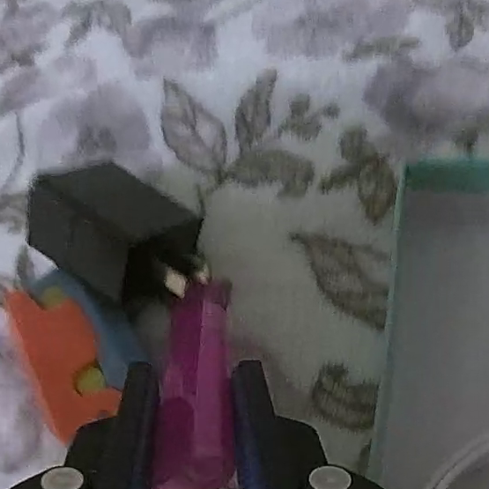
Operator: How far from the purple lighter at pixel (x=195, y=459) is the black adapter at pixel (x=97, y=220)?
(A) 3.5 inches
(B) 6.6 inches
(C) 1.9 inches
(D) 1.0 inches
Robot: (A)
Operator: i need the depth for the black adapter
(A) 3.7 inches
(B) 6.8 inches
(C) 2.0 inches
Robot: (B)
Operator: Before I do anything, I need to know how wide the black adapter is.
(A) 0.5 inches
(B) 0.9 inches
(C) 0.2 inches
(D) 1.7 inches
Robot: (D)
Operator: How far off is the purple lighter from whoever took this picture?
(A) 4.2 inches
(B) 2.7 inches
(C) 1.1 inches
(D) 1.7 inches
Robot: (A)
